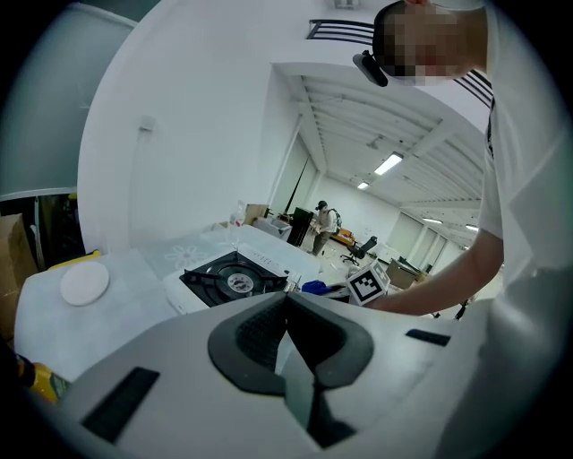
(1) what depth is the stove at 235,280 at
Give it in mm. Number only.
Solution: 332
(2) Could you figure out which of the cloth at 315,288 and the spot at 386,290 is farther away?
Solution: cloth at 315,288
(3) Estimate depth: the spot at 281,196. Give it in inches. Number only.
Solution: 126.7
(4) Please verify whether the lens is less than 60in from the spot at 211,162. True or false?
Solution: True
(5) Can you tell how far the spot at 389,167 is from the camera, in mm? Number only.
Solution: 2054
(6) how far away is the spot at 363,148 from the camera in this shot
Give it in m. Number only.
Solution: 2.504
